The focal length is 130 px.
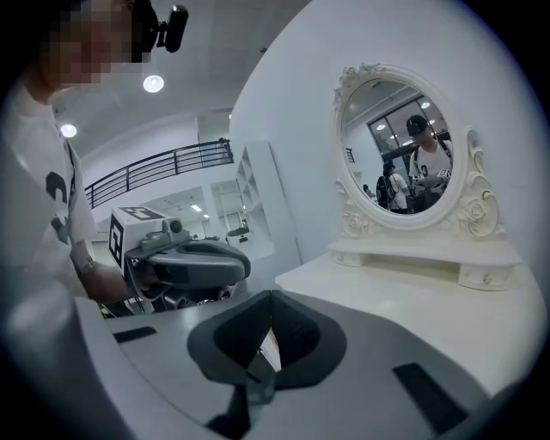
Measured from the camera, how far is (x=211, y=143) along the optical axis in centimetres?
306.0

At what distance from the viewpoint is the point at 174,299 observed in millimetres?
108

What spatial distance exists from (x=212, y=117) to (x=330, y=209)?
15.284 ft

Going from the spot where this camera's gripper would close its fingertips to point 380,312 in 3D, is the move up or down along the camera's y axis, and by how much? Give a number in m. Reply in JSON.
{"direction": "down", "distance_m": 0.177}

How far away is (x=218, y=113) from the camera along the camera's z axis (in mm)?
3164

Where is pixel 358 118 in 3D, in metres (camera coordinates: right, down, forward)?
(0.386, -0.480, 0.417)

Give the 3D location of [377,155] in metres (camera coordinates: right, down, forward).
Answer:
(0.442, -0.292, 0.418)

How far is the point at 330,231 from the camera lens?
32.63 inches

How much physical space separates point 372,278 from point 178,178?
3803 millimetres

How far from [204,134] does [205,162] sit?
107.9cm

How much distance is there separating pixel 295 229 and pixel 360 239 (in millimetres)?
742

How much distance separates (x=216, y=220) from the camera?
3.017 m

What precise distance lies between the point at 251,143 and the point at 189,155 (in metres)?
2.776

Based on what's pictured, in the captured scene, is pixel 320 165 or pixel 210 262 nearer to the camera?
pixel 210 262

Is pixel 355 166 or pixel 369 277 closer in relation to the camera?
pixel 369 277

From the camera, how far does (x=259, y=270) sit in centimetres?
118.0

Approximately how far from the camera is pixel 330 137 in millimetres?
553

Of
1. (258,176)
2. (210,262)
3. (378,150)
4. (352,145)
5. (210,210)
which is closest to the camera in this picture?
(210,262)

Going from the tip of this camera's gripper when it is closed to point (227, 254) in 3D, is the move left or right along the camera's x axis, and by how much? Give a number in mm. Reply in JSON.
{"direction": "left", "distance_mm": 44}

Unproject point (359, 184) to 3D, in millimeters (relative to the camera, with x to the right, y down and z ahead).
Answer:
(419, -198, 540)

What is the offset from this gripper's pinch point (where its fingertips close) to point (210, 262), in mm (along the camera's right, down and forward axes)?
(-52, -18, 7)

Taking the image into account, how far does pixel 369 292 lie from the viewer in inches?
13.26

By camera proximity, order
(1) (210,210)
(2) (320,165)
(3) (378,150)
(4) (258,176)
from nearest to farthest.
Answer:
(3) (378,150), (2) (320,165), (4) (258,176), (1) (210,210)

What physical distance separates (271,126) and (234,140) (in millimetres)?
1993

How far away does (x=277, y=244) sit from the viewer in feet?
4.094

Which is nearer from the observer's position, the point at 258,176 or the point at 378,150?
the point at 378,150

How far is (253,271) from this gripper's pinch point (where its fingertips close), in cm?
112.8
